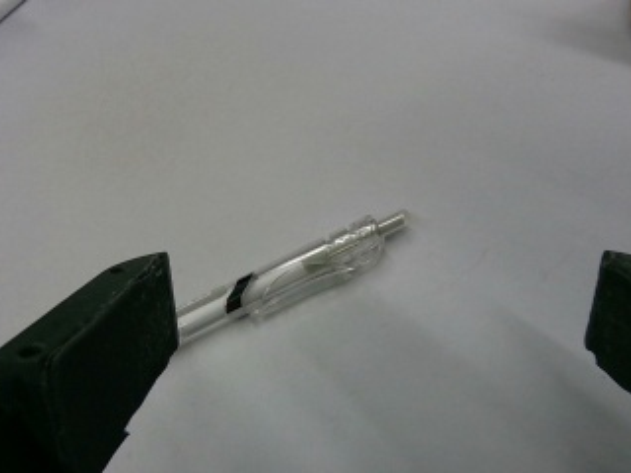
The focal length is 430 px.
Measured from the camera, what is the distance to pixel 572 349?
0.112m

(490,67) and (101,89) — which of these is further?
(101,89)

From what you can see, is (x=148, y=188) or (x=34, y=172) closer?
(x=148, y=188)

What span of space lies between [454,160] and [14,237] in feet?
0.623

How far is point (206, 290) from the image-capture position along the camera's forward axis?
15.4 centimetres

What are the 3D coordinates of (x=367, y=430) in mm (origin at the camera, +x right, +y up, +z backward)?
(14, -53, -115)

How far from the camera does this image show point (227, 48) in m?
0.238

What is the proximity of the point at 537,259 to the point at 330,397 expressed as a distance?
0.248ft

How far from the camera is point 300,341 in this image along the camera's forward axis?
134mm

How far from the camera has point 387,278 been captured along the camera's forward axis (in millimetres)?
138

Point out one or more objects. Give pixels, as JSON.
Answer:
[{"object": "clear plastic pen", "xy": [304, 269]}]

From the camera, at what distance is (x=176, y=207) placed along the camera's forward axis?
0.180m

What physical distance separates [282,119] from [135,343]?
13.7 centimetres

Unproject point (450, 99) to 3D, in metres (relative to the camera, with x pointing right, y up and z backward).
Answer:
(0.056, 0.057, -0.175)

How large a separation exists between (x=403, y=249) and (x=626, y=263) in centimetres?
7.3

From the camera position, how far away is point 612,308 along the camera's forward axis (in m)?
0.078

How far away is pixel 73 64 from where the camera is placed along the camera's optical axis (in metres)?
0.272

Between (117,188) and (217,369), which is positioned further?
(117,188)
